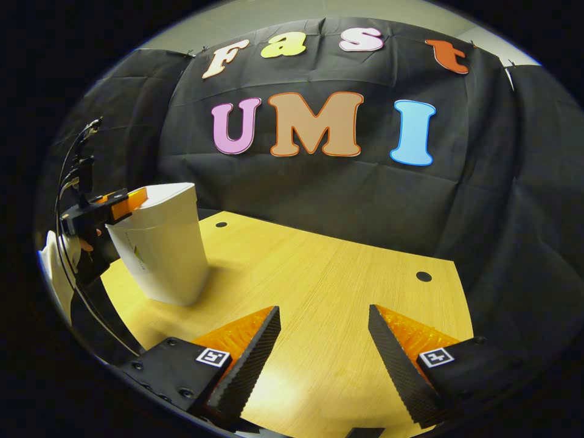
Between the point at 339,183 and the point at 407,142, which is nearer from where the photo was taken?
the point at 407,142

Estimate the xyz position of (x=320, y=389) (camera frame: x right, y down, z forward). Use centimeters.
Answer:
(3.0, 30.7, 20.3)

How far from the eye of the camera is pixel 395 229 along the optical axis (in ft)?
2.37

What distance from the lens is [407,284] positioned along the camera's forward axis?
46.0 centimetres

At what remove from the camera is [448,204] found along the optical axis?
1.923 feet

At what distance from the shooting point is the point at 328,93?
61.3 cm

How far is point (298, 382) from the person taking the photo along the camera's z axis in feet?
0.72

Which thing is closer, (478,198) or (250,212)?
(478,198)

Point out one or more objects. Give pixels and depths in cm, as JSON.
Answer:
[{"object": "light wooden table", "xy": [328, 267], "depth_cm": 56.1}]

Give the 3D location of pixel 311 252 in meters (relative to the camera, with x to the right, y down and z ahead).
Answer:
(0.065, 0.123, 0.649)

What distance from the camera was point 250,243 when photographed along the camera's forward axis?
706 mm

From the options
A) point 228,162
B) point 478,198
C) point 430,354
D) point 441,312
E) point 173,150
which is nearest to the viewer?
point 430,354

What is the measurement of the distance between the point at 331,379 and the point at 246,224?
0.77m

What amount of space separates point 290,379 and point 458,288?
545 millimetres

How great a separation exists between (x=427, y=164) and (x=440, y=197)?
15.1 cm

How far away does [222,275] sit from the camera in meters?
0.52

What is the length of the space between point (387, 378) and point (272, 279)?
0.39m

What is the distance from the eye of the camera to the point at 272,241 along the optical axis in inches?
28.65
